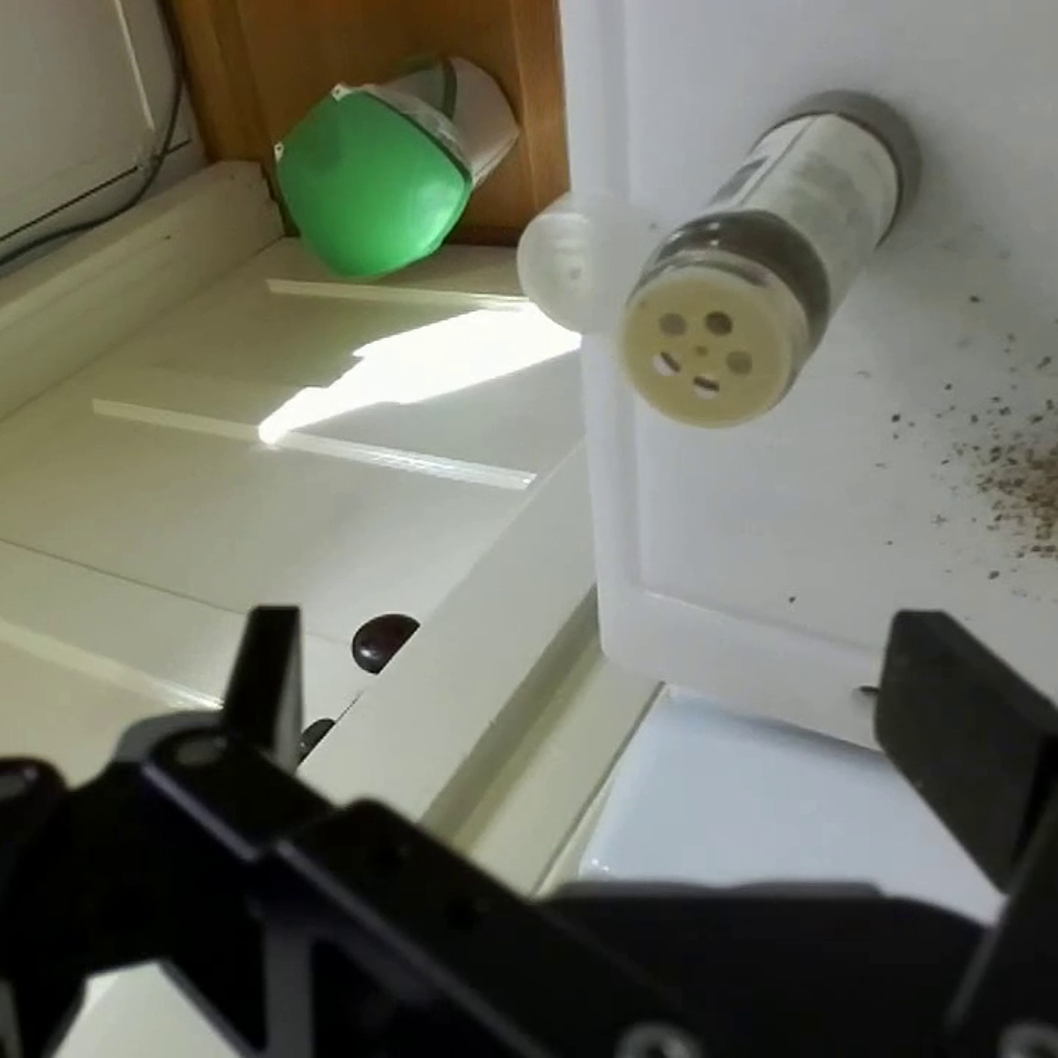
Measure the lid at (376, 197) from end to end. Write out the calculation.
Actual size ≈ 23.4 cm
Edges: (299, 125), (433, 250)
Apparent size = √((433 − 299)² + (250 − 125)²) = 183 px
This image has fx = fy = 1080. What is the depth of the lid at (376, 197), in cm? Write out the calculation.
Distance from the camera = focal length × actual size / apparent size = 1080 × 23.4 / 183 = 138.1 cm
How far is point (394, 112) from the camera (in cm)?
129.2
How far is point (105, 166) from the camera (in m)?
1.755
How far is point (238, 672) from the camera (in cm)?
13.4
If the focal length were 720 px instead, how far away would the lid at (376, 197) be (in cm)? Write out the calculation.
Distance from the camera = focal length × actual size / apparent size = 720 × 23.4 / 183 = 92.1 cm
